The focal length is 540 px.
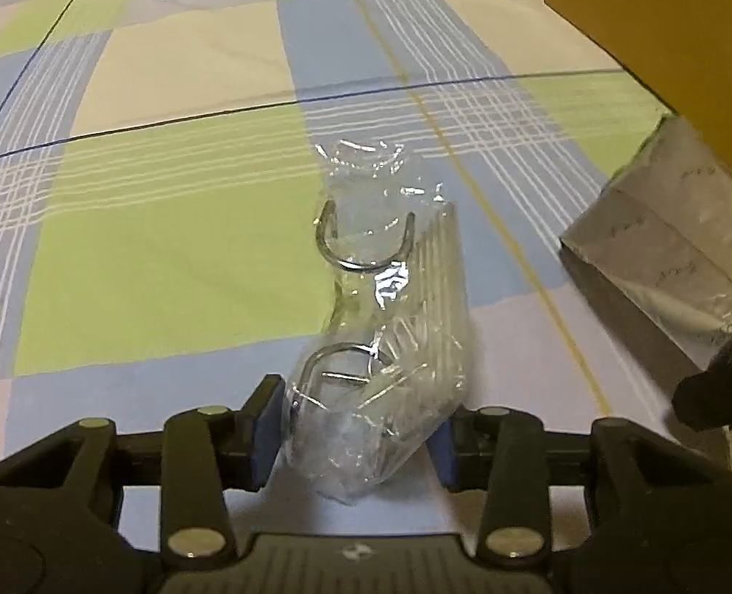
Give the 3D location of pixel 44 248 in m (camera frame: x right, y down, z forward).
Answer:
(-0.154, -0.021, 0.228)

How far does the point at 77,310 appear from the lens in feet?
0.676

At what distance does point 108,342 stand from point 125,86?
20.9cm

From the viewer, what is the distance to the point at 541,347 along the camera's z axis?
200 mm

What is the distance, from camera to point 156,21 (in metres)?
0.391

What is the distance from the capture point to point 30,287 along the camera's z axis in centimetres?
21.3

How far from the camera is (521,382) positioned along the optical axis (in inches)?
7.50

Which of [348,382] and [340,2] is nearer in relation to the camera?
[348,382]

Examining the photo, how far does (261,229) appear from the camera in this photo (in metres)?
0.236

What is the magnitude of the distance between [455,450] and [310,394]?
0.043 meters

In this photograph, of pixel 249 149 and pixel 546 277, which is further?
pixel 249 149

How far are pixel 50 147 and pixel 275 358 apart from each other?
0.687 ft

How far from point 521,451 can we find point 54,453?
79 millimetres

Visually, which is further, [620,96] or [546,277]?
[620,96]

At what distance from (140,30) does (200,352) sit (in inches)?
12.80

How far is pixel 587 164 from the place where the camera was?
0.889 feet

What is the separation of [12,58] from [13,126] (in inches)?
5.35

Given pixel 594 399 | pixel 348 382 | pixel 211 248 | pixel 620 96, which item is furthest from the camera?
pixel 620 96

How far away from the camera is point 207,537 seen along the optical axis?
2.52 inches

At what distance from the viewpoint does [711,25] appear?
0.808ft

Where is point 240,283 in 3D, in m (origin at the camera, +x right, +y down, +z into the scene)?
(-0.051, -0.005, 0.217)

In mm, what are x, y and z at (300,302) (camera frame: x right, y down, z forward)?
(-26, 2, 211)

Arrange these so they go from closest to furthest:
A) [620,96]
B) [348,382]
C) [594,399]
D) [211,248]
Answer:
[348,382], [594,399], [211,248], [620,96]
